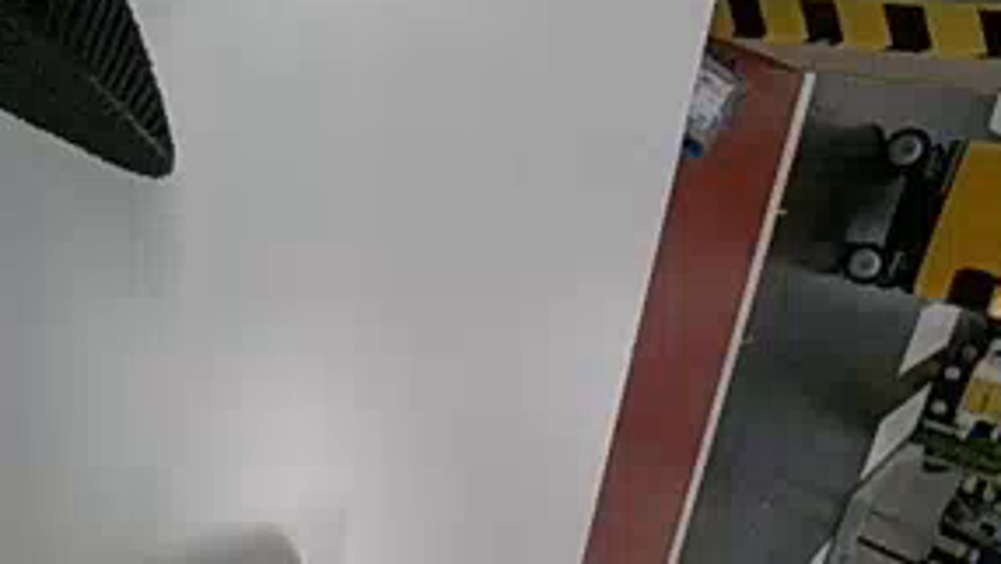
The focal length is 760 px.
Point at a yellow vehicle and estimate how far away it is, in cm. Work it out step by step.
Pixel: (960, 218)
Edges: (936, 299), (979, 140)
Size in pixels = sqrt((979 - 936)^2 + (299 - 140)^2) = 165 px
Physical size: about 71.0 cm
Distance from the camera = focal length * physical size / size in pixels = 760 * 71.0 / 165 = 327.0 cm
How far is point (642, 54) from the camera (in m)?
0.398
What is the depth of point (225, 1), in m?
0.225
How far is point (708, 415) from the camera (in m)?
3.064
